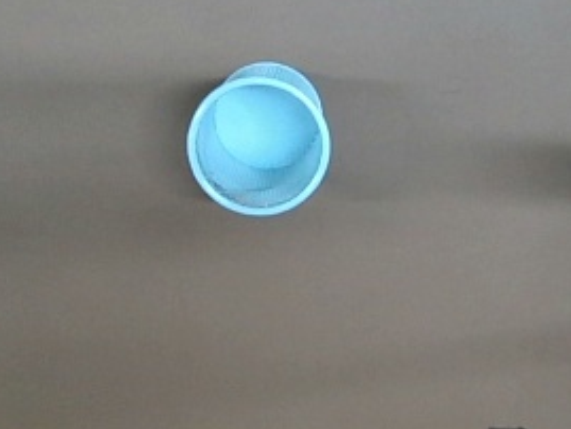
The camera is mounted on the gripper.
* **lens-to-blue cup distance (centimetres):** 59.5
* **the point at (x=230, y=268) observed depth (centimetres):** 63.9
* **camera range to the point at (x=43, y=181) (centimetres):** 62.3
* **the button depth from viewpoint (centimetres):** not in the image
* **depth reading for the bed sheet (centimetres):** not in the image
